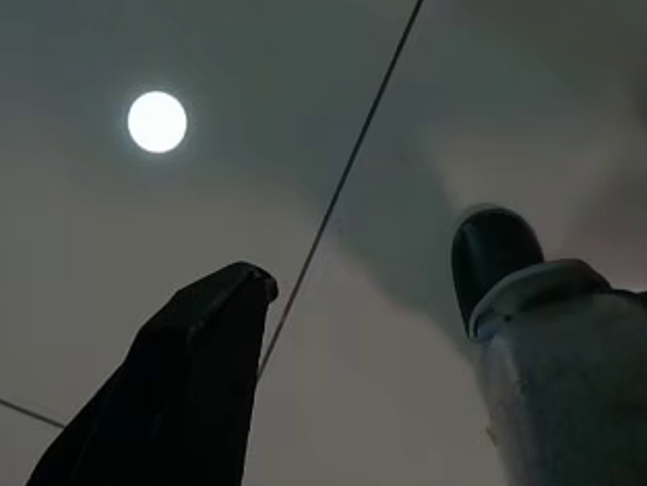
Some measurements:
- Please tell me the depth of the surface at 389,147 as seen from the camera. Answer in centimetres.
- 63.1 centimetres
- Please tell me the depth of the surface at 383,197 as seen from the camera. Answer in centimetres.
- 63.9 centimetres
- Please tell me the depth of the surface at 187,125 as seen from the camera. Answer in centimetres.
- 64.3 centimetres
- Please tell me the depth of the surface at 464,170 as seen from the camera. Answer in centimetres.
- 62.9 centimetres
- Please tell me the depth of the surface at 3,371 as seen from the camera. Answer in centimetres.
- 69.9 centimetres
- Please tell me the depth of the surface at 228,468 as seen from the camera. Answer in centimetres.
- 9.9 centimetres
